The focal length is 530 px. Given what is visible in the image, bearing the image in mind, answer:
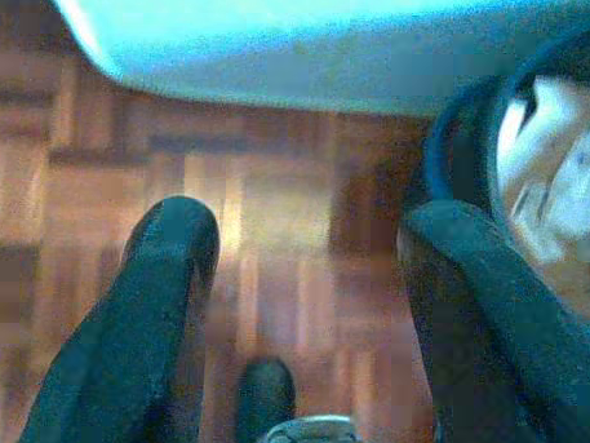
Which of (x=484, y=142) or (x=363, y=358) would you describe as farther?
(x=363, y=358)

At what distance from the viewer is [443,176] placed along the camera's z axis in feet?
1.640

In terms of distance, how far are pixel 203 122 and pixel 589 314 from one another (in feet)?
1.617

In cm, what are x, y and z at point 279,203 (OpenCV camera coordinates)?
(-2.1, -2.4, 69.3)

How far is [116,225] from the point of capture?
67.1 centimetres

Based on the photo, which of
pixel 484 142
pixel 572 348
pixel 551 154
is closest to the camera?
pixel 572 348

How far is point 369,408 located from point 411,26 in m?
0.454

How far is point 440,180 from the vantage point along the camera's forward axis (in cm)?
49.8

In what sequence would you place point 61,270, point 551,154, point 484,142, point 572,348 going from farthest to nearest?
1. point 61,270
2. point 551,154
3. point 484,142
4. point 572,348

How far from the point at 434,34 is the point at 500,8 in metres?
0.065

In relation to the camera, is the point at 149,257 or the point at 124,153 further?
the point at 124,153

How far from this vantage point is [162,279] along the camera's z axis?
0.070m

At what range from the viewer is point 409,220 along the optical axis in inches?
3.84

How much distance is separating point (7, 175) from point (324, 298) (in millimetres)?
443

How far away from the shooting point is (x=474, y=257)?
77 millimetres

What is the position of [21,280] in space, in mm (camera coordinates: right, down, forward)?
(-346, 75, 654)

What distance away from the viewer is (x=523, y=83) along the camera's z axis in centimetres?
51.1

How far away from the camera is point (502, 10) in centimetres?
45.0

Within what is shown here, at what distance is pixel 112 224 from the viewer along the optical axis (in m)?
0.671

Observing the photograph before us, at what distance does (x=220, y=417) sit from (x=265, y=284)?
171mm

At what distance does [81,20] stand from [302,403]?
49.9 cm

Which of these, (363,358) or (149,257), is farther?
(363,358)

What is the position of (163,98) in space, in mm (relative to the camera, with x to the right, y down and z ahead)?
(-176, -164, 692)
